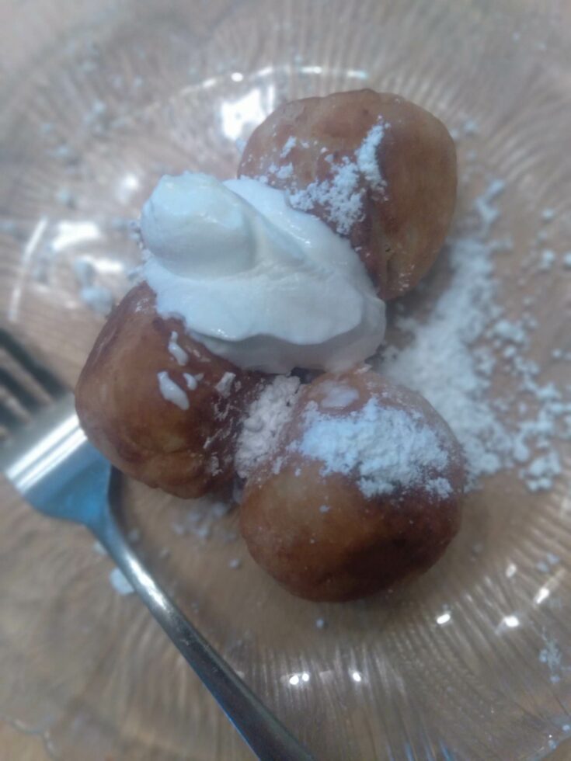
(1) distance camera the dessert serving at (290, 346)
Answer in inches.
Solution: 7.0 in, roughly.
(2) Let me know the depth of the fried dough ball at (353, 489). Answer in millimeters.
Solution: Estimated at 169 mm.
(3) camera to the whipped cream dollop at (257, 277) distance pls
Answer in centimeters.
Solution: Somewhere near 17.3 cm.
